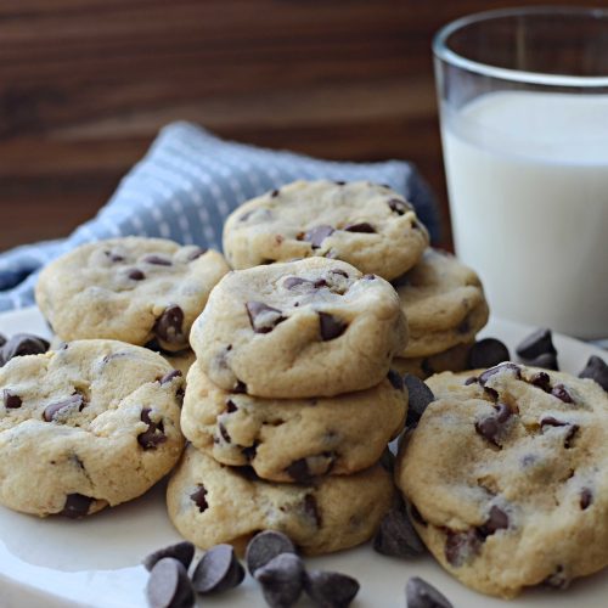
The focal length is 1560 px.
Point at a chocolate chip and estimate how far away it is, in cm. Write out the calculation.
Position in the image: (398, 535)
Endpoints: (387, 513), (409, 557)
Size in the image = sqrt((409 - 387)^2 + (557 - 513)^2) = 49 px
True size ≈ 1.2 cm
Depth = focal length * true size / size in the image = 1560 * 1.2 / 49 = 38.2 cm
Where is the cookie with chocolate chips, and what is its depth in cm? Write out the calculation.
Position in the image: (293, 428)
Endpoints: (181, 426), (400, 431)
Size in the image = sqrt((400 - 181)^2 + (431 - 426)^2) = 219 px
True size ≈ 5.5 cm
Depth = focal length * true size / size in the image = 1560 * 5.5 / 219 = 39.2 cm
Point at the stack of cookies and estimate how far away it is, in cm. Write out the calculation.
Position in the image: (292, 407)
Endpoints: (241, 546), (328, 259)
Size in the image = sqrt((328 - 241)^2 + (546 - 259)^2) = 300 px
True size ≈ 7.6 cm
Depth = focal length * true size / size in the image = 1560 * 7.6 / 300 = 39.5 cm
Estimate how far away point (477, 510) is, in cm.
38.5
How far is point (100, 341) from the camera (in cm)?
43.6
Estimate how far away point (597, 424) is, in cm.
40.7
